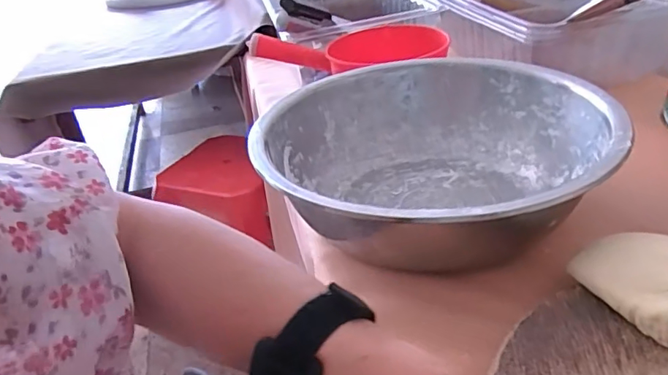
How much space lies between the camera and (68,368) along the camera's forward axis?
23.1 centimetres

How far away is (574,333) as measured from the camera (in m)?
0.335

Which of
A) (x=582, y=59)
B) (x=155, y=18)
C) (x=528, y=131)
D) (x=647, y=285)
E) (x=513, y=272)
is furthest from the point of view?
(x=155, y=18)

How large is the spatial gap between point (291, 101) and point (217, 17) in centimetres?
112.3

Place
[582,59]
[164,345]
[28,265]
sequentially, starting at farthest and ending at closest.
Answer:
1. [164,345]
2. [582,59]
3. [28,265]

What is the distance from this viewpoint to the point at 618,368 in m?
0.310

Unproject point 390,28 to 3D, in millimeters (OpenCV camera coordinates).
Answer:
(89, -252, 808)

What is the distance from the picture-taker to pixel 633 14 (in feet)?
2.288

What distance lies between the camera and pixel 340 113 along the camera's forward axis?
637 millimetres

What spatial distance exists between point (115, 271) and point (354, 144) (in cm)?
42.9

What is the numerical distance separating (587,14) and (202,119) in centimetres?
229.1

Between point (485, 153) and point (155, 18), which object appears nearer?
point (485, 153)

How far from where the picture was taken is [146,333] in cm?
141.5

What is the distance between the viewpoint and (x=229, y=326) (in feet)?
0.831

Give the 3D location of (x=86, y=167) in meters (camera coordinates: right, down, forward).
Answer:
(-0.130, -0.011, 0.268)

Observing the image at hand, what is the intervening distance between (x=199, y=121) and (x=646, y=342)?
101.20 inches

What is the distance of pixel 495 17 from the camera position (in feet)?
2.538

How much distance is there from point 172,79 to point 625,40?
92.9 cm

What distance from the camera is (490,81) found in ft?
2.001

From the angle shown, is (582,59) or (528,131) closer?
(528,131)

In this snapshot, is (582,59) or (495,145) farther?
(582,59)

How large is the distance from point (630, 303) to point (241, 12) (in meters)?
1.366

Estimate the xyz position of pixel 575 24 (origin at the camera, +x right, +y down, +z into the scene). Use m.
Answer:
(0.318, -0.215, 0.674)
